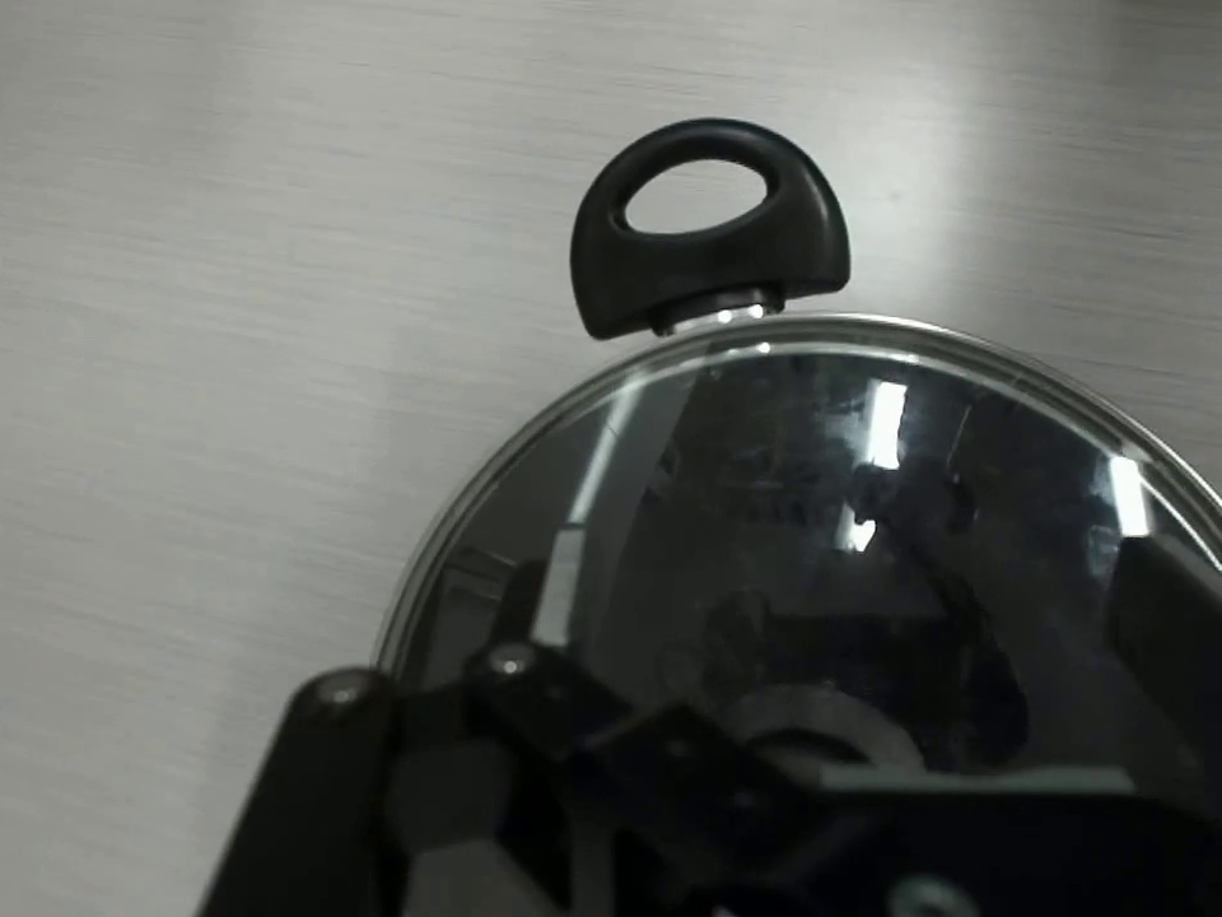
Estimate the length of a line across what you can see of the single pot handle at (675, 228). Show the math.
Actual size ≈ 8.1 cm
Endpoints: (570, 248), (837, 198)
Size in the image = sqrt((837 - 570)^2 + (248 - 198)^2) = 272 px
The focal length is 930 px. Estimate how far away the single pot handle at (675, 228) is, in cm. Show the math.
Depth = focal length * actual size / size in the image = 930 * 8.1 / 272 = 27.7 cm
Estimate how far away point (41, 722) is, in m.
0.406
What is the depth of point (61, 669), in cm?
40.9
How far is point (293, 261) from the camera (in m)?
0.421
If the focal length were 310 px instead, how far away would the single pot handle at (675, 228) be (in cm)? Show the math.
Depth = focal length * actual size / size in the image = 310 * 8.1 / 272 = 9.2 cm
